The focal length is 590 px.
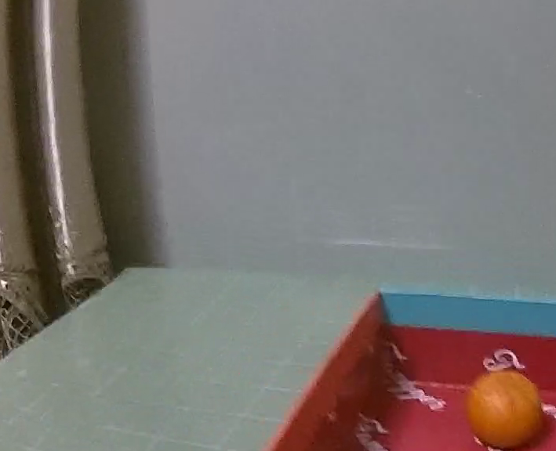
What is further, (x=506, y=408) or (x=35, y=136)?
(x=35, y=136)

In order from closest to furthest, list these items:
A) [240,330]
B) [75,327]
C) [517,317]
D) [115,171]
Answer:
[517,317] < [240,330] < [75,327] < [115,171]

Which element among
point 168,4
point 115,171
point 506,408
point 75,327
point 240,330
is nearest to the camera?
point 506,408

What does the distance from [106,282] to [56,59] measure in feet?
0.808

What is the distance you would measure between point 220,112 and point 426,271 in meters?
0.264

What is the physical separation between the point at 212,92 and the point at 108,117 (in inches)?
5.60

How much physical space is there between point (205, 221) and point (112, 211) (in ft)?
0.432

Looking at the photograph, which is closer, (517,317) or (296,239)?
(517,317)

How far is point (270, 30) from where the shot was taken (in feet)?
1.829

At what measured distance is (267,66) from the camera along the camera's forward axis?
56.8 cm

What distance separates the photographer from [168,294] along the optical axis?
53.5cm

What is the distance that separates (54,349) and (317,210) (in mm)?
283

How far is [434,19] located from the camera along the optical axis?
492mm

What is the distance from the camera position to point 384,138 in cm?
53.6

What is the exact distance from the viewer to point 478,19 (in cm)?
47.6

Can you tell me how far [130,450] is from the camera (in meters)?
0.297

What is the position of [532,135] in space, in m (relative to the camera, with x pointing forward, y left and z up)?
(0.479, -0.219, 0.086)

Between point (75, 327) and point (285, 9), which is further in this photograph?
point (285, 9)

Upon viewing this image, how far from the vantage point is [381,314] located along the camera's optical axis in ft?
1.051

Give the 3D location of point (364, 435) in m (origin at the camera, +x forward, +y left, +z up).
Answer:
(0.282, -0.042, -0.107)

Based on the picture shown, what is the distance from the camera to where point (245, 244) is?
623 mm

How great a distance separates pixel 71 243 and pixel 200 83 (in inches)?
8.35

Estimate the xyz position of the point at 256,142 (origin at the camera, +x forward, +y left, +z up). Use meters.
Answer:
(0.591, 0.024, 0.085)
